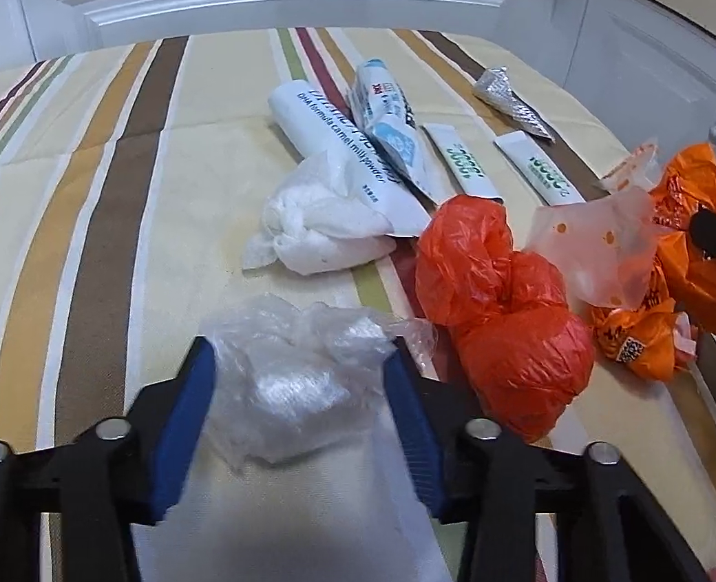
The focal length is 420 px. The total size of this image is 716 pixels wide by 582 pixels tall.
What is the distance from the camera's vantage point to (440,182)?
23.1cm

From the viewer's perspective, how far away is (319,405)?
124 millimetres

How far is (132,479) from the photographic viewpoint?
0.205ft

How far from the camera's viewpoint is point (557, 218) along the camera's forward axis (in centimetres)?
15.5

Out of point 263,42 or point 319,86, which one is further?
point 263,42

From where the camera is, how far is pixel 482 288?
14.1 centimetres

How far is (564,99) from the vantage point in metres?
0.34

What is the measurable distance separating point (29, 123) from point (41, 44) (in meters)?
0.24

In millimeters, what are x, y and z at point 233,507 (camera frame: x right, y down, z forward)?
(-37, 70, 119)

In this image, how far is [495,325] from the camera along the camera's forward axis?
133mm

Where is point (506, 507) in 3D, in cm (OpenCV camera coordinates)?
(2.5, 3.6, 6.1)

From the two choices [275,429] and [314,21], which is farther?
[314,21]

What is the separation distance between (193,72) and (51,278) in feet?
0.76

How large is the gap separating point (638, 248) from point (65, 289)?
9.55 inches

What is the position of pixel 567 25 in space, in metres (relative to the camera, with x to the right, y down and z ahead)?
(0.377, -0.430, 0.556)

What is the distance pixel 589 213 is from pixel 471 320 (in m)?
0.06

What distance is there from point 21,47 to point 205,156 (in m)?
0.41

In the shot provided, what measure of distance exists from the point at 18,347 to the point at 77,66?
1.128ft

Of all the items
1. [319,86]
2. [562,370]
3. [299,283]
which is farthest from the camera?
[319,86]

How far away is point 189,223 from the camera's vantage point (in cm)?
19.3

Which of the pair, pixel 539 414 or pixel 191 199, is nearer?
pixel 539 414

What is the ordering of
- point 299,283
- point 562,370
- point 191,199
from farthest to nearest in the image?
point 191,199
point 299,283
point 562,370

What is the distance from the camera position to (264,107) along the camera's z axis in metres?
0.27
